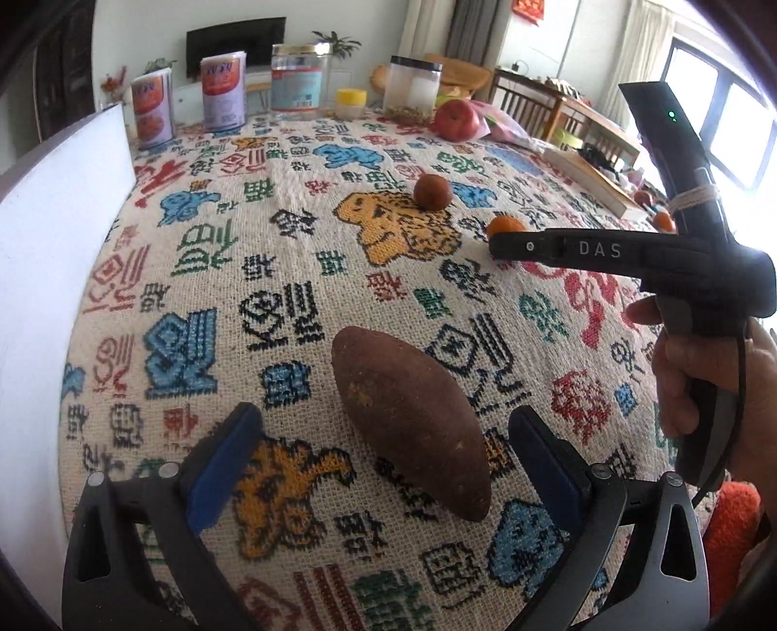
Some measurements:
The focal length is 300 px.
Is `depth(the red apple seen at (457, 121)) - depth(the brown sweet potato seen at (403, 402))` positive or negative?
Positive.
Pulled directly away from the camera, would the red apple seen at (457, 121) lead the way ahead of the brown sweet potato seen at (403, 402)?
Yes.
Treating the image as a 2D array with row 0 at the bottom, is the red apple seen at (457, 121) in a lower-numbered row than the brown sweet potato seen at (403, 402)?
No.
